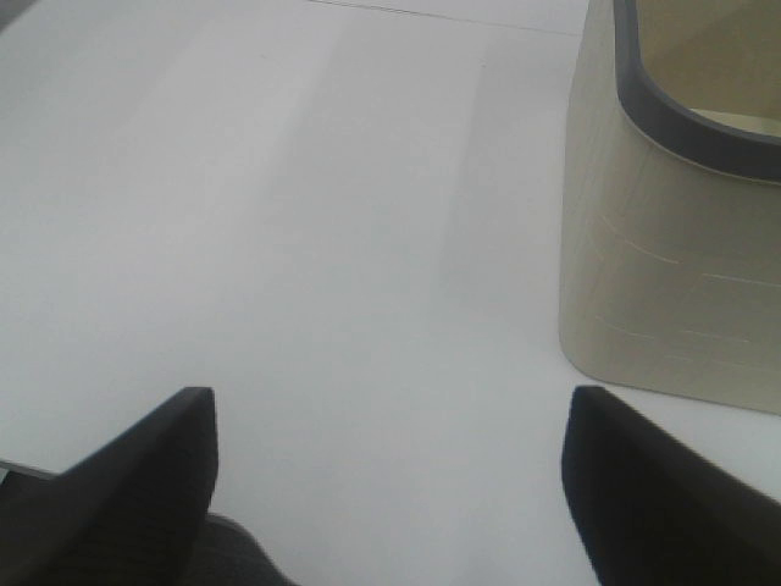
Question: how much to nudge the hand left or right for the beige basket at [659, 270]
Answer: Around 13.2cm to the right.

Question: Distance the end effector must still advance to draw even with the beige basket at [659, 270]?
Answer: Still 17.0cm.

